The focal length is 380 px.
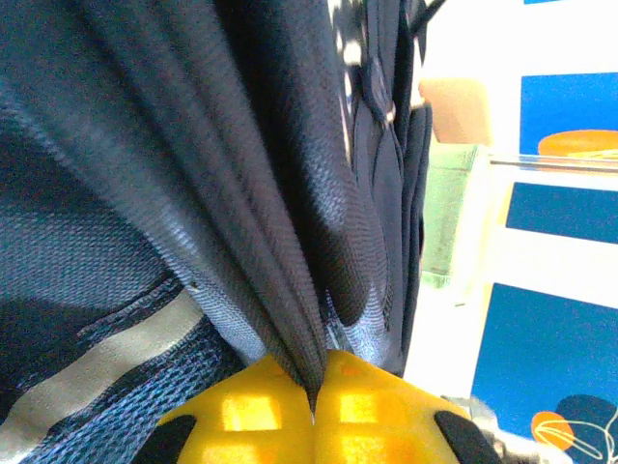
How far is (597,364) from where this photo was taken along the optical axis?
2.092 feet

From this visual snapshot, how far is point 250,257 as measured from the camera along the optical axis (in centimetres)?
6.8

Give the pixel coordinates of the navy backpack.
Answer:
(242, 175)

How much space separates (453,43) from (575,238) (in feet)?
1.466

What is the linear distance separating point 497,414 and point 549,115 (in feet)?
1.718

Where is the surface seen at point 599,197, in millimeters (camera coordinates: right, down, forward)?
(535, -59, 694)

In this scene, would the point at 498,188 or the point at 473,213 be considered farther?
the point at 498,188

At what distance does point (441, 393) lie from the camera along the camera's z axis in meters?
0.727

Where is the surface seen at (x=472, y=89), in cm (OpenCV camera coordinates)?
(25.2, -21.7, 58.4)

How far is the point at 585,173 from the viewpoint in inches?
27.43

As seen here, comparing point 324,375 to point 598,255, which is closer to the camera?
point 324,375

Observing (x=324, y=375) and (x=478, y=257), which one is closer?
(x=324, y=375)

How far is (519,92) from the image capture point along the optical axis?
1.852 ft

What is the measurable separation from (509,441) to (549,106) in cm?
55.2

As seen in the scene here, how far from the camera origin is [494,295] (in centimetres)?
73.0

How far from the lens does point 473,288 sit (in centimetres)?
72.5

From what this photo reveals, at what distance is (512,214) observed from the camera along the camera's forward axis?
0.753 meters

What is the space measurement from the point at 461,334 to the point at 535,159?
372 mm
